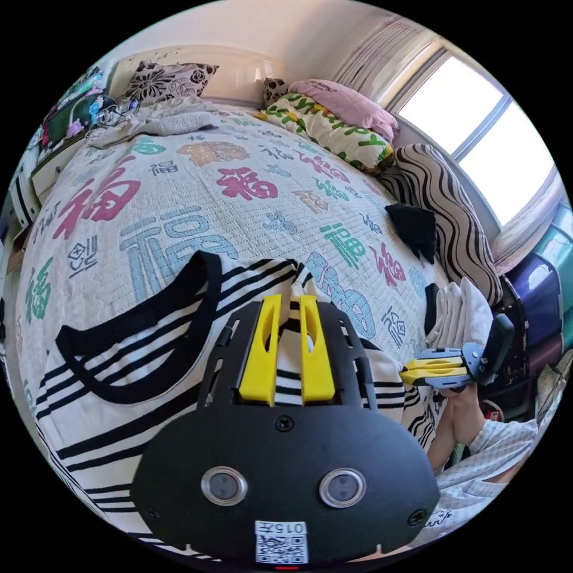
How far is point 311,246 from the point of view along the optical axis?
0.30 meters

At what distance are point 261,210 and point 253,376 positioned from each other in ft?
0.98

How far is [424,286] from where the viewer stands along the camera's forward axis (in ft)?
1.51

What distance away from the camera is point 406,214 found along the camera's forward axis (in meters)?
0.48

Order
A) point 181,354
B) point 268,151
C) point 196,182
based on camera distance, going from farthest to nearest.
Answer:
point 268,151 > point 196,182 > point 181,354

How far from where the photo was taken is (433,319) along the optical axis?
0.35 metres

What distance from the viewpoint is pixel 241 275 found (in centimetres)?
20.7

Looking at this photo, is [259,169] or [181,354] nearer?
[181,354]

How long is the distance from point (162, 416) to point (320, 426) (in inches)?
6.46

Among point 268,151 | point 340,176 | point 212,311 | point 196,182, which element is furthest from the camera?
point 340,176

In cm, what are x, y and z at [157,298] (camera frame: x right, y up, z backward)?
(-15.0, -0.8, -15.6)

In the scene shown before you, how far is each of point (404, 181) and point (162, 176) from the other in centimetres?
130.5

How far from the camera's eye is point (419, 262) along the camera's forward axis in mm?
530

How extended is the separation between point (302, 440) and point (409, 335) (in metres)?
0.39

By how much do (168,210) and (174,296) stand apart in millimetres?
166

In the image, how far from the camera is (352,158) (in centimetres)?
80.8

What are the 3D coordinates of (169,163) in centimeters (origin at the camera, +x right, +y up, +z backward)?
(-29.0, 31.2, -26.9)

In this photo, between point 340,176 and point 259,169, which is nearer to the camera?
point 259,169

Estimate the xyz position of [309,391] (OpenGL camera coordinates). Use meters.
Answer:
(0.008, -0.041, -0.061)

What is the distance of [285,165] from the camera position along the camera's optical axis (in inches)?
17.18

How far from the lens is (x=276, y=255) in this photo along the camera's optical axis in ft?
0.85

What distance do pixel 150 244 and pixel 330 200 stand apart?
0.43 meters

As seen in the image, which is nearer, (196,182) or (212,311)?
(212,311)
